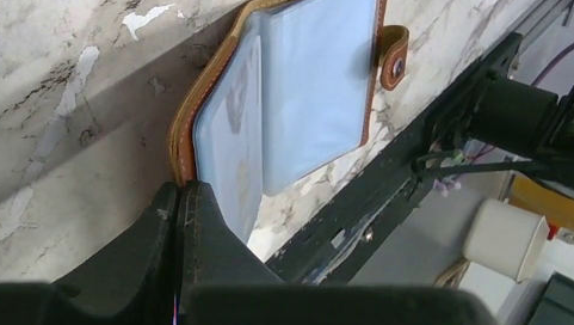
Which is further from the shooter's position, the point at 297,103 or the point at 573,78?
the point at 573,78

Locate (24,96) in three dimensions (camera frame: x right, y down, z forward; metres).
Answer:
(-0.070, -0.018, 0.129)

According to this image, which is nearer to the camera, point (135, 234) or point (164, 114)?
point (135, 234)

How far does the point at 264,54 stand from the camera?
0.199 metres

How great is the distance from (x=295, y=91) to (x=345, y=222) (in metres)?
0.185

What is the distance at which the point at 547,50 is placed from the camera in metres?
0.724

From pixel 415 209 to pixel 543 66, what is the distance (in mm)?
361

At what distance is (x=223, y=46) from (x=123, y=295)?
11.8cm

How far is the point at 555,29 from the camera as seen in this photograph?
71.0 cm

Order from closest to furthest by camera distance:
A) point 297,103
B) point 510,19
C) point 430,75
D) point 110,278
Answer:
point 110,278
point 297,103
point 430,75
point 510,19

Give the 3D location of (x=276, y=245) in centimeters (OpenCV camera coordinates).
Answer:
(-0.8, 4.8, 30.8)

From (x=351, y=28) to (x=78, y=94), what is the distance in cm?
12.9

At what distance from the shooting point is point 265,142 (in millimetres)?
221

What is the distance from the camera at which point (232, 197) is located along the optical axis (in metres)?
0.174

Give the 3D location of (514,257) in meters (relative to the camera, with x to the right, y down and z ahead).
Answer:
(0.318, 0.133, 0.799)

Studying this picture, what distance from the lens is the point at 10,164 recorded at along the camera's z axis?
135mm

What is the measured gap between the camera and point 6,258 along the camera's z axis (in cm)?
14.8

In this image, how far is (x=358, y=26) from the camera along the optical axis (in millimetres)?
232

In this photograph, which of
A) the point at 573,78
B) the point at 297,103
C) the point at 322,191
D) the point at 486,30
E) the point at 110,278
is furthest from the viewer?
the point at 573,78

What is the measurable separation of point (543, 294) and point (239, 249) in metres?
3.013

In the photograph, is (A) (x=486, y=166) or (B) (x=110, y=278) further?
(A) (x=486, y=166)

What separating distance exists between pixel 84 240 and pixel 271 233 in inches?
5.37

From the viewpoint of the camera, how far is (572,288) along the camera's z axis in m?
2.781
